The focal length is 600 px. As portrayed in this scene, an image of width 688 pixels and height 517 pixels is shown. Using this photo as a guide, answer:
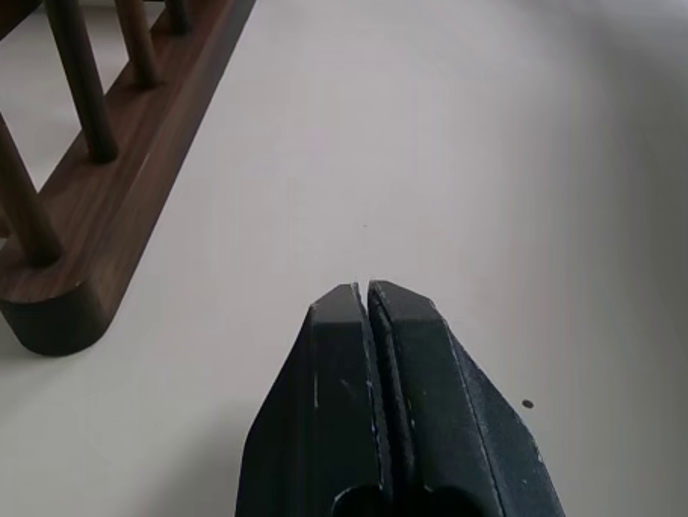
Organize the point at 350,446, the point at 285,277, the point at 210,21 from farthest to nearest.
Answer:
the point at 210,21
the point at 285,277
the point at 350,446

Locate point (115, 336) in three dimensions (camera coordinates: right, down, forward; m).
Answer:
(-0.053, 0.018, 0.134)

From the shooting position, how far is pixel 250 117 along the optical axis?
0.198 m

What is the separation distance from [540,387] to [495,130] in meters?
0.098

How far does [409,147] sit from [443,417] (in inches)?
5.38

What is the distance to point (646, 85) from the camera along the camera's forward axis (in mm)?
227

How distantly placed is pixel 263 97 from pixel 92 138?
0.080 metres

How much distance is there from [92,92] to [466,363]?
0.107 metres

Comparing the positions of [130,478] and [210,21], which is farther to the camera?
[210,21]

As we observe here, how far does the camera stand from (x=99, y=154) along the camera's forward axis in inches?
5.62

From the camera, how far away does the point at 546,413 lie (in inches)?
4.98

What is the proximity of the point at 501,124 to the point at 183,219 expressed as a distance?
0.110m

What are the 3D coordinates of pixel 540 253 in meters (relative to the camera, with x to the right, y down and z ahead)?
(0.052, -0.001, 0.161)

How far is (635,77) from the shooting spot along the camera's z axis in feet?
0.755

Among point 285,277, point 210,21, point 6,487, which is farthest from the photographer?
point 210,21

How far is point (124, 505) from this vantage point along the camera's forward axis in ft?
0.353

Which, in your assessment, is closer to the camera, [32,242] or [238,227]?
[32,242]

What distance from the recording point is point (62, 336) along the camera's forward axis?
12.4 cm

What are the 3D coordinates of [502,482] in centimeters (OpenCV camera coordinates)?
(1.6, 2.2, 6.0)

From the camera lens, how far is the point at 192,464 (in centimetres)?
11.4

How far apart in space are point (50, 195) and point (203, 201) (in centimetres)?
4.4

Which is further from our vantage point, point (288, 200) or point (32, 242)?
point (288, 200)

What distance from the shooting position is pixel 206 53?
19.0cm
